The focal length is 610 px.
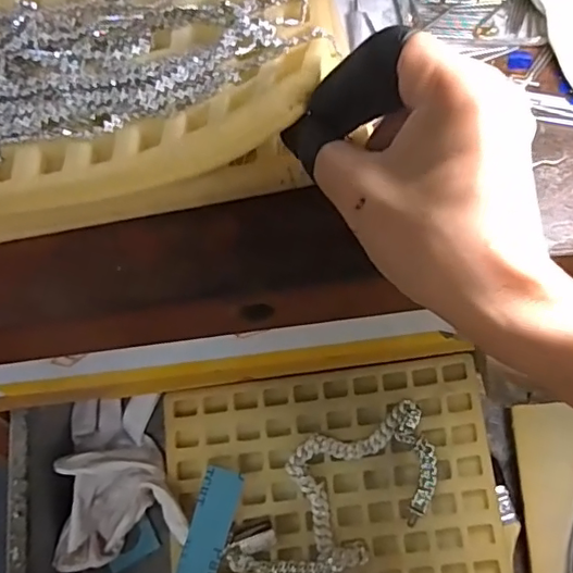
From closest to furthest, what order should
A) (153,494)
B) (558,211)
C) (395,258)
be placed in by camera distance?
(395,258), (558,211), (153,494)

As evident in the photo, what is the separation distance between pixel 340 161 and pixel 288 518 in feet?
1.10

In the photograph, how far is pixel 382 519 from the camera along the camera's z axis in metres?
0.47

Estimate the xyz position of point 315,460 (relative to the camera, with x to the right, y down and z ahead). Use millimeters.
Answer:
(26, 142, 488)

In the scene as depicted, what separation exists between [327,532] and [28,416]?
24.1 cm

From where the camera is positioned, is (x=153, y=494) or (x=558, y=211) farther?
(x=153, y=494)

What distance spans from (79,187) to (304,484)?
0.977ft

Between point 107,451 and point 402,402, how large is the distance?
9.27 inches

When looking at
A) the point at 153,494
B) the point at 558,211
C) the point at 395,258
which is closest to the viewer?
the point at 395,258

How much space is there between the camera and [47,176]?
0.31 metres

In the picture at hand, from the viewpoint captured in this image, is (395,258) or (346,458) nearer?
(395,258)

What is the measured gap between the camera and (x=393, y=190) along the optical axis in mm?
225

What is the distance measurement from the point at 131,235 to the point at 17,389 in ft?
0.57

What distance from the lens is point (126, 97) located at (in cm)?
30.9

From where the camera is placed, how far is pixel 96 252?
0.32m

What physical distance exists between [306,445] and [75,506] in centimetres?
17.8

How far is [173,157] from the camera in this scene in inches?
11.53

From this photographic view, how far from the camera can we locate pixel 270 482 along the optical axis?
493mm

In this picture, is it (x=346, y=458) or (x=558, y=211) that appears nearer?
(x=558, y=211)

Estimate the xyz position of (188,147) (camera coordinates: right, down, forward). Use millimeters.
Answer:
(-44, -64, 292)

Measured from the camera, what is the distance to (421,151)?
0.726ft

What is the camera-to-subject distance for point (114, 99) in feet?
1.02

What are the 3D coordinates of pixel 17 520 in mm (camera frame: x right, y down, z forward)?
(-185, 165, 442)
